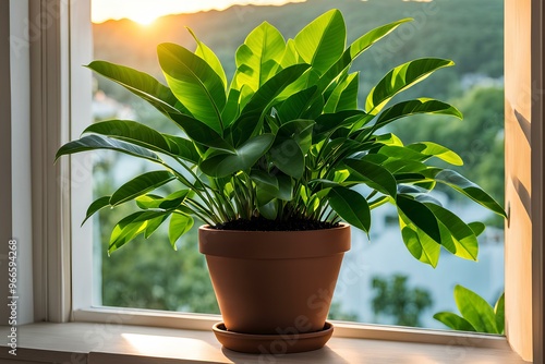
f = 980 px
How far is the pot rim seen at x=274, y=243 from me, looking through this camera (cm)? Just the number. 128.3
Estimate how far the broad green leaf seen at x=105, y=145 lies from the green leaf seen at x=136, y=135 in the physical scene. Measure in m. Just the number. 0.049
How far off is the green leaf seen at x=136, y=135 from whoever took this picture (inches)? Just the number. 50.0
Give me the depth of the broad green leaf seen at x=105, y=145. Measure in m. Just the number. 1.239
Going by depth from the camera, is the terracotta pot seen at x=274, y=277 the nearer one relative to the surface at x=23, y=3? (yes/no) yes
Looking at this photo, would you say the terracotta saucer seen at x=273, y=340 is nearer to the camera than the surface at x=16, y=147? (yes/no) yes
